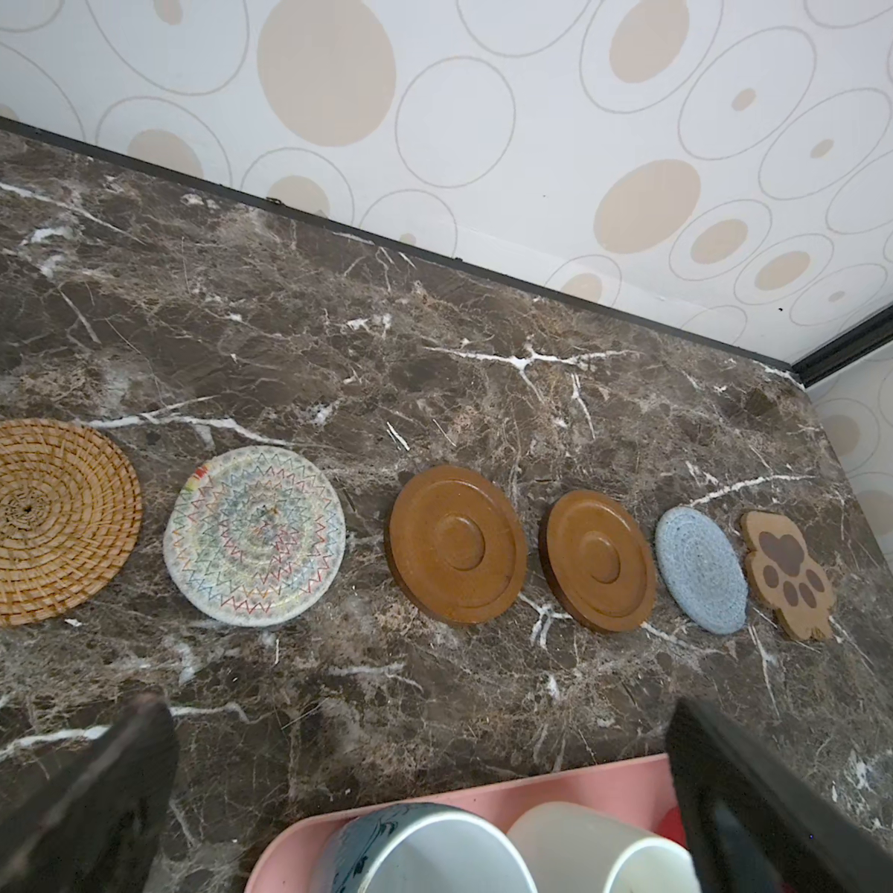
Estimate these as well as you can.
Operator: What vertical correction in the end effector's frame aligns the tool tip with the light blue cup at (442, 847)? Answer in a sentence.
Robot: The gripper's vertical error to the light blue cup at (442, 847), expressed in its own frame, is 5.9 inches down.
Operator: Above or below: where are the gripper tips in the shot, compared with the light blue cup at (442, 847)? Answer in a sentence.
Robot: The gripper tips appear above the light blue cup at (442, 847) in the shot.
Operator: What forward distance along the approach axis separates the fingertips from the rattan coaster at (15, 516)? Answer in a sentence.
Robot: The approach-axis offset between the TCP and the rattan coaster at (15, 516) is 6.3 inches.
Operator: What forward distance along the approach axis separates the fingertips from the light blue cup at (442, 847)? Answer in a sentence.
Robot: The approach-axis offset between the TCP and the light blue cup at (442, 847) is 2.2 inches.
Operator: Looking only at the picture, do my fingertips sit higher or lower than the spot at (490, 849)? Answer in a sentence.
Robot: The fingertips are higher in the picture.
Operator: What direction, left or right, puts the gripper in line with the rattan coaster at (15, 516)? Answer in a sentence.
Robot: The rattan coaster at (15, 516) lies to the gripper's left.
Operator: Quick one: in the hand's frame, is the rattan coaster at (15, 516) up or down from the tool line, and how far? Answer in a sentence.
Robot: The gripper's vertical error to the rattan coaster at (15, 516), expressed in its own frame, is 2.3 inches down.
